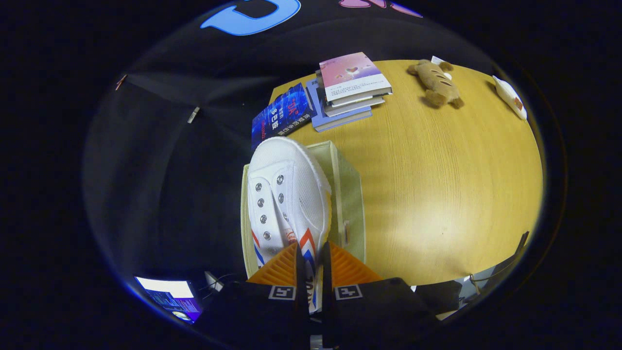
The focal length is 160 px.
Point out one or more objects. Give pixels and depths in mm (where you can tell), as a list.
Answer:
- plush toy [436,82]
- open box [347,194]: 239 mm
- blue packet [281,116]: 469 mm

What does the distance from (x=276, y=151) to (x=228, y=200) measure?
78.6 cm

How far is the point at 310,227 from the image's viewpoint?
0.125 metres

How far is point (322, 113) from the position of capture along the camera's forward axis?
0.425 m

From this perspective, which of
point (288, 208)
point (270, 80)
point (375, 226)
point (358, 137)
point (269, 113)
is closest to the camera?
point (288, 208)

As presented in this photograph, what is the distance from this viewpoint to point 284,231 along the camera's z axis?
0.137 m

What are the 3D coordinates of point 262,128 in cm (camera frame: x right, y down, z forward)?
(-19.2, -21.8, 52.3)

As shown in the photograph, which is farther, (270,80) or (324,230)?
(270,80)

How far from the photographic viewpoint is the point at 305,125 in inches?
19.51

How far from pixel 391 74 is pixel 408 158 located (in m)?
0.359

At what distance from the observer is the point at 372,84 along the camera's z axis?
29.7 centimetres

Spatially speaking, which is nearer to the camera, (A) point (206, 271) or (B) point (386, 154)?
(B) point (386, 154)

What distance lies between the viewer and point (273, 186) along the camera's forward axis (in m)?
0.140

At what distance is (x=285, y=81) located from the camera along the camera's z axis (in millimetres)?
694

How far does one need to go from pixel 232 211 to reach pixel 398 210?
805mm

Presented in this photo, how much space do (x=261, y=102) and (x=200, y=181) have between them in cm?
64.3

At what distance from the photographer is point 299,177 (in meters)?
0.129

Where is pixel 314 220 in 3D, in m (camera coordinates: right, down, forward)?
(-0.001, 0.036, 0.126)
